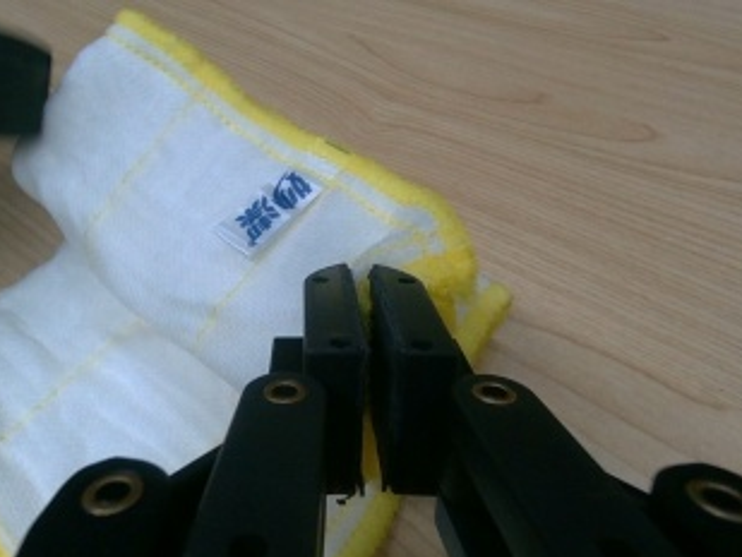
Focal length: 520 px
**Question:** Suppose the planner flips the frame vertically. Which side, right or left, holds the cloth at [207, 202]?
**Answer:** Left.

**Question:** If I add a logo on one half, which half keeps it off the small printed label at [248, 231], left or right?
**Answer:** Right.

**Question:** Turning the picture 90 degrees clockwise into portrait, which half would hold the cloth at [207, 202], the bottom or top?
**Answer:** Top.

